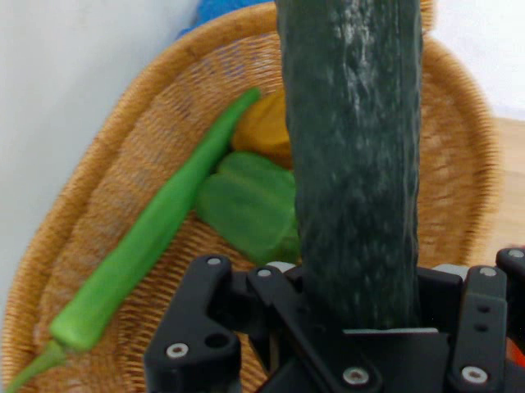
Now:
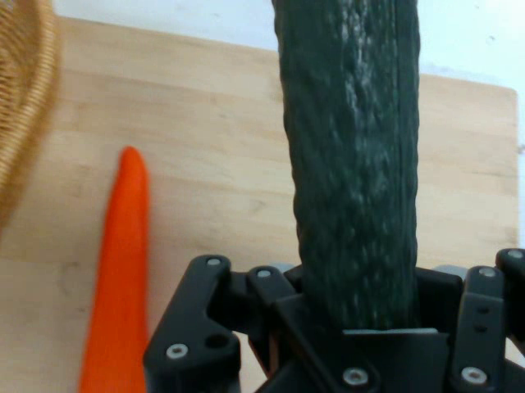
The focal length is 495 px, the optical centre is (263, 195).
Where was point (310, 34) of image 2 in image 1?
moved
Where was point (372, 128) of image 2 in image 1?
moved
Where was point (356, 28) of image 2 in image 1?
moved
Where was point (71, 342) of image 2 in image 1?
out of view
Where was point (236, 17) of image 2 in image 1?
out of view
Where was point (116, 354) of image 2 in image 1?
out of view
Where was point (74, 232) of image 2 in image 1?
hidden
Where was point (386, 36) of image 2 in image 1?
moved
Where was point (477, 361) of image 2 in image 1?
on the gripper
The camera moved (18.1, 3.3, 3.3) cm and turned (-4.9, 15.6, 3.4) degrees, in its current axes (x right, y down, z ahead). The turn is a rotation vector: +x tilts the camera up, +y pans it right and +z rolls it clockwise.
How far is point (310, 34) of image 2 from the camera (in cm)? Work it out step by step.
Match in image 1: it moved, so can't triangulate
Estimated depth ≈ 11.7 cm
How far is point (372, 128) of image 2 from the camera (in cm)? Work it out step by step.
Match in image 1: it moved, so can't triangulate
Estimated depth ≈ 11.9 cm
